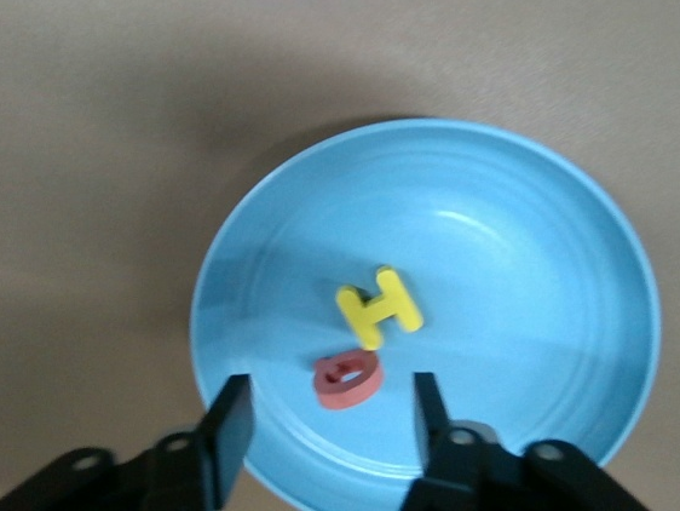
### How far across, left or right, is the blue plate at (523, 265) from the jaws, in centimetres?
Just about 8.1 cm to the right.

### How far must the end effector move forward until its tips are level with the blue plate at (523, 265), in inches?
It's 1.8 in.

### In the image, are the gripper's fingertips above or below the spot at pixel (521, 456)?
The gripper's fingertips appear above the spot at pixel (521, 456) in the image.

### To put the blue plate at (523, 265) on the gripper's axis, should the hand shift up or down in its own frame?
The gripper should go up.

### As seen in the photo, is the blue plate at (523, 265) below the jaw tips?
No.

